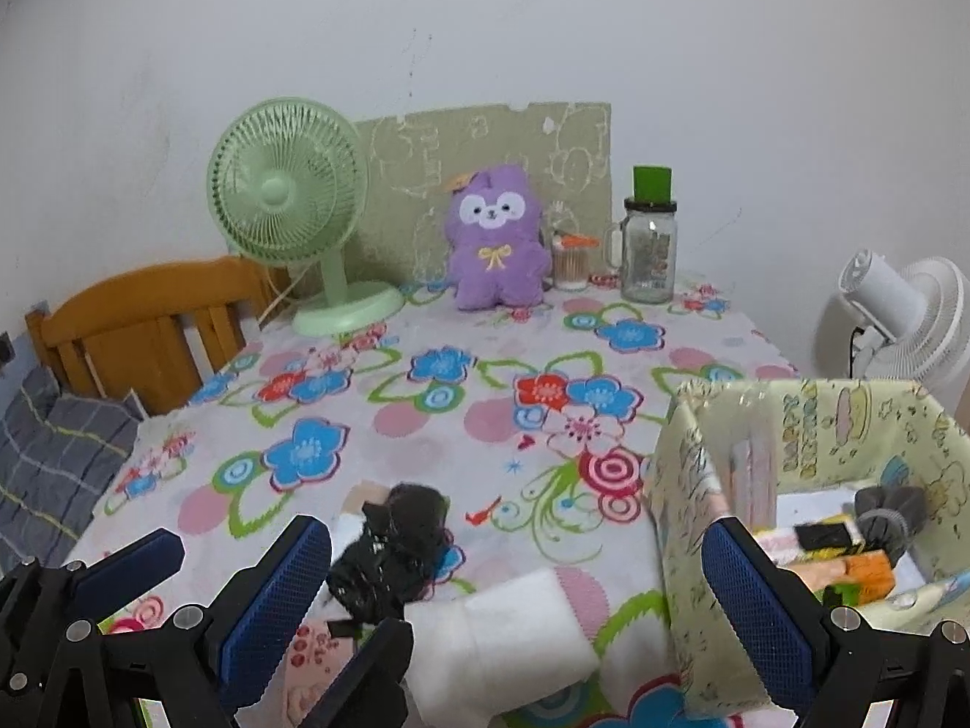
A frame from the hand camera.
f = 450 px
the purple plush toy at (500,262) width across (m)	0.13
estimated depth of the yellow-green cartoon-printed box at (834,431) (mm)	237
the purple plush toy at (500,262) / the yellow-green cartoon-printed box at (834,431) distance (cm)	45
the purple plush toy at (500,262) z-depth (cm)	58
